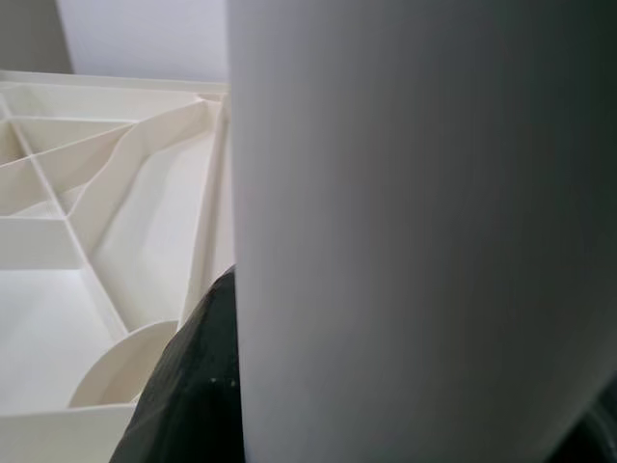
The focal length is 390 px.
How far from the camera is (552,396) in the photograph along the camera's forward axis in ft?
0.207

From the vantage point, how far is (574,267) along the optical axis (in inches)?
2.14

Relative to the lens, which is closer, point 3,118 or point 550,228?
point 550,228

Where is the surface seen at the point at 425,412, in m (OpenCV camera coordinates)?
(0.019, 0.030, 0.063)

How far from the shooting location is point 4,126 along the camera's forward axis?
0.254 meters

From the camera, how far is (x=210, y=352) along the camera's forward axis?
63 mm

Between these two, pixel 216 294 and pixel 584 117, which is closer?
pixel 584 117

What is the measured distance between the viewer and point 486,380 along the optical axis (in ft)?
0.200

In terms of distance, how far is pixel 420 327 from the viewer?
0.189ft

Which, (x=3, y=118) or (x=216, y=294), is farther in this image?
(x=3, y=118)

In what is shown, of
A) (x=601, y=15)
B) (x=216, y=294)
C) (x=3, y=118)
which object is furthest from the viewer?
(x=3, y=118)

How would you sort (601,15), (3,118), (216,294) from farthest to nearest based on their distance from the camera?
1. (3,118)
2. (216,294)
3. (601,15)

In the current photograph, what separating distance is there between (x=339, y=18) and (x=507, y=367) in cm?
5.7

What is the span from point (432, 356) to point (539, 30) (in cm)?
4.7

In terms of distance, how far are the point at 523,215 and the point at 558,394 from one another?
3.3cm

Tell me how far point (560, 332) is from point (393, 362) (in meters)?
0.026

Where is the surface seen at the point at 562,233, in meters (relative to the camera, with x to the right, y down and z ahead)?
(0.035, 0.001, 0.053)

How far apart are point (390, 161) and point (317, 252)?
0.66 inches

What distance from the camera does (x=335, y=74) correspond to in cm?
5.1

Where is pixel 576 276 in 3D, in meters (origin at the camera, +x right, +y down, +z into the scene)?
(0.038, 0.007, 0.055)

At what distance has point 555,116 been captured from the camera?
0.049 m

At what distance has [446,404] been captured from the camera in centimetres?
6.2
